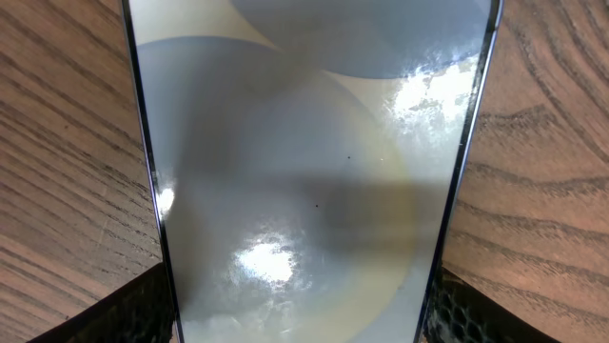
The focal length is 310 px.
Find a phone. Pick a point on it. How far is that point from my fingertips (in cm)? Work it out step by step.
Where the fingertips would meet: pixel (302, 281), depth ≈ 9.5 cm
Phone: pixel (309, 95), depth ≈ 7.4 cm
Ahead = object depth - fingertip depth = 7.4 - 9.5 = -2.1 cm
Right of the fingertips ≈ 0.2 cm
Down from the fingertips ≈ -5.2 cm
Distance = sqrt(ahead^2 + right^2 + down^2) = sqrt((-2.1)^2 + 0.2^2 + (-5.2)^2) = 5.6 cm
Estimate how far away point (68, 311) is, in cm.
10.4
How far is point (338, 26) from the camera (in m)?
0.07
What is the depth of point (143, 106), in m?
0.08
